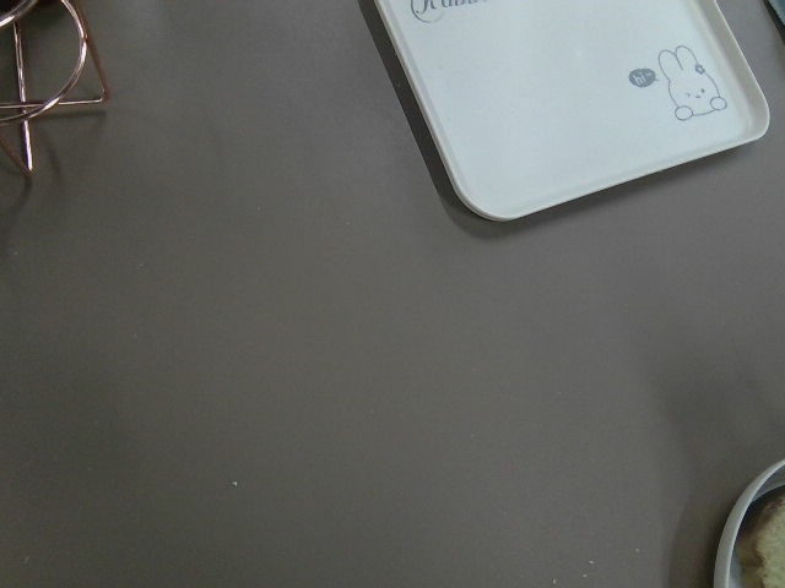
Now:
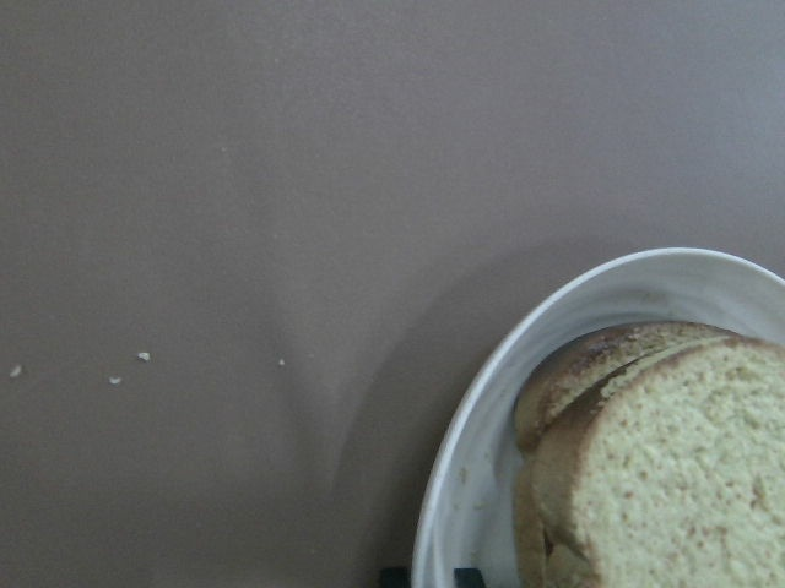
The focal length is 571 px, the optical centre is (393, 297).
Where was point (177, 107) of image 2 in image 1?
[571, 448]
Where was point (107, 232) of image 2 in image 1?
[563, 513]
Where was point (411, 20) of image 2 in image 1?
[643, 366]
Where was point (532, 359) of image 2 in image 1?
[741, 524]
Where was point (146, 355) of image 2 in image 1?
[590, 562]
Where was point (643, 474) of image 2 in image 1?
out of view
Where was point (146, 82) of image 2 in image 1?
[558, 441]
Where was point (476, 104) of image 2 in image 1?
[679, 397]
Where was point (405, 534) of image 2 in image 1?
out of view
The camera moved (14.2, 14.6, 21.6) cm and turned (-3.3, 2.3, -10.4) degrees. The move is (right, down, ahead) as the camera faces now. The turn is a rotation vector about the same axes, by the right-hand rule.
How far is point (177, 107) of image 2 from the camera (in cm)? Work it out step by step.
Same point in image 1: (571, 448)
Lens distortion: small
Corrected for the turn = (571, 448) rotated by (3.3, -2.3, 10.4) degrees = (518, 439)
Disparity in x = 518 - 177 = 341 px
Pixels from centre = 518 - 393 = 125 px
Depth = (focal length × move right - pixels from centre × move ahead) / disparity = (571 × 14.2 - 125 × 21.6) / 341 = (8108.2 - 2700) / 341 = 5408.2 / 341 = 15.9 cm
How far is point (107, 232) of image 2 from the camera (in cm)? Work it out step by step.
Same point in image 1: (563, 513)
Lens distortion: small
Corrected for the turn = (563, 513) rotated by (3.3, -2.3, 10.4) degrees = (498, 499)
Disparity in x = 498 - 107 = 391 px
Pixels from centre = 498 - 393 = 105 px
Depth = (focal length × move right - pixels from centre × move ahead) / disparity = (571 × 14.2 - 105 × 21.6) / 391 = (8108.2 - 2268) / 391 = 5840.2 / 391 = 14.9 cm
